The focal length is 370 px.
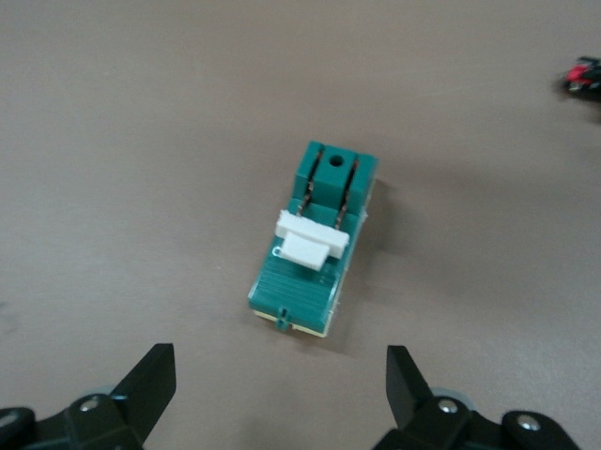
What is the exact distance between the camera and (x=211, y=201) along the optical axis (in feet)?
0.847

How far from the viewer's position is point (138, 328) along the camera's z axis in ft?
0.710

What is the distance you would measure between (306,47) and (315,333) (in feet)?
0.862

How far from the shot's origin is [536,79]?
30.7cm

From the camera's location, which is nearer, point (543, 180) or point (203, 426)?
point (203, 426)

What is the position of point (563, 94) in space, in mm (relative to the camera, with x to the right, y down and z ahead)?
(215, -112, 298)

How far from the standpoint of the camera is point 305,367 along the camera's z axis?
20.3 centimetres

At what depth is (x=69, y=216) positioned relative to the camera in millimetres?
256

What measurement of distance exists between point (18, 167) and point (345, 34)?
30.1 centimetres

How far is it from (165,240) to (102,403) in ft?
0.482

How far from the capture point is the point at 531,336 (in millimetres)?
208

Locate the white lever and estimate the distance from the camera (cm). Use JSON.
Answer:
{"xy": [304, 242], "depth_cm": 19.0}

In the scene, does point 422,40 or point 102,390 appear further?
point 422,40

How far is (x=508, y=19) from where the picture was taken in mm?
347

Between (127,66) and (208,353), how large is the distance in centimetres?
27.5

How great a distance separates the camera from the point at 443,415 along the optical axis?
0.102 metres

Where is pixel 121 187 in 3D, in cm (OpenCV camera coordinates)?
(-13.3, -3.0, 26.6)

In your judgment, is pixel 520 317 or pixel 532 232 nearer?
pixel 520 317
